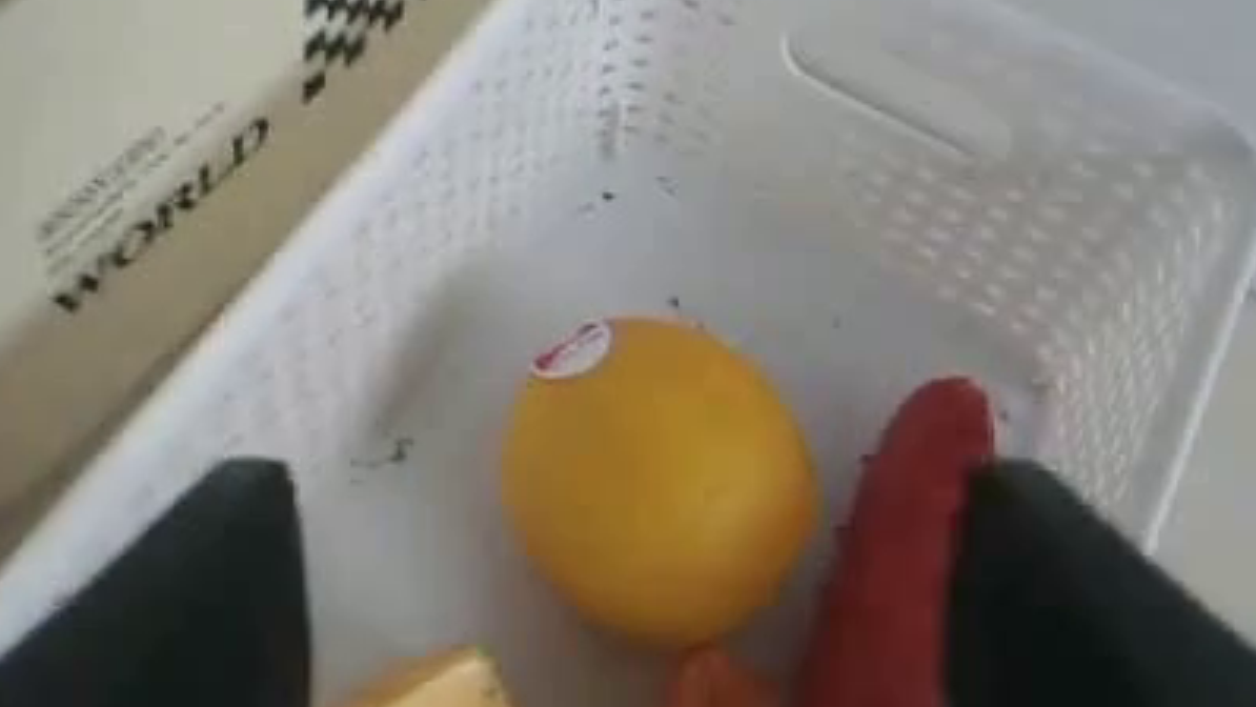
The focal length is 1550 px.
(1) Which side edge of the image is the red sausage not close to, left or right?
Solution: left
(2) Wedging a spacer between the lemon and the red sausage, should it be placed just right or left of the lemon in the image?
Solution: right
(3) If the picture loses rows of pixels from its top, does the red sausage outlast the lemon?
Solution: yes
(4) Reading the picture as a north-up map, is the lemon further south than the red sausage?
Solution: no
